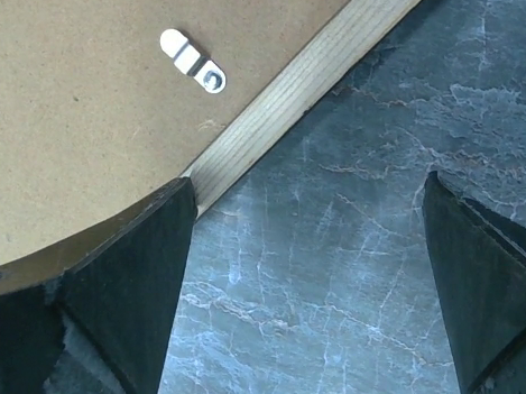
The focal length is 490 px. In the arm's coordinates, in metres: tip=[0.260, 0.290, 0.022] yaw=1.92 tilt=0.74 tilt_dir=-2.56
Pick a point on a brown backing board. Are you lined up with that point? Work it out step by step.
Brown backing board: at (22, 113)
Spot straight below the gripper: (317, 174)
Offset right in the image ≈ -0.108 m
Offset up in the image ≈ 0.019 m
Image right, in the arm's axes = (cos(yaw), sin(yaw)) = (cos(1.92), sin(1.92)) = (-0.342, 0.940)
Image up, in the arm's axes = (-sin(yaw), cos(yaw)) = (-0.940, -0.342)
Move = offset right × image right + offset up × image up = -0.108 × (-0.342, 0.940) + 0.019 × (-0.940, -0.342) = (0.019, -0.108) m
Target = tip + move = (0.260, 0.290) + (0.019, -0.108) = (0.279, 0.182) m
Length of the move = √(0.019² + (-0.108)²) = 0.110 m
Lined up (within 0.02 m)? 0.110 ≥ 0.02, so no
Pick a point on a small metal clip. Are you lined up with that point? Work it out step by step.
Small metal clip: at (191, 61)
Spot straight below the gripper: (317, 174)
Offset right in the image ≈ -0.039 m
Offset up in the image ≈ 0.039 m
Image right, in the arm's axes = (cos(yaw), sin(yaw)) = (cos(1.92), sin(1.92)) = (-0.342, 0.940)
Image up, in the arm's axes = (-sin(yaw), cos(yaw)) = (-0.940, -0.342)
Move = offset right × image right + offset up × image up = -0.039 × (-0.342, 0.940) + 0.039 × (-0.940, -0.342) = (-0.023, -0.050) m
Target = tip + move = (0.260, 0.290) + (-0.023, -0.050) = (0.237, 0.240) m
Length of the move = √((-0.023)² + (-0.050)²) = 0.055 m
Lined up (within 0.02 m)? 0.055 ≥ 0.02, so no
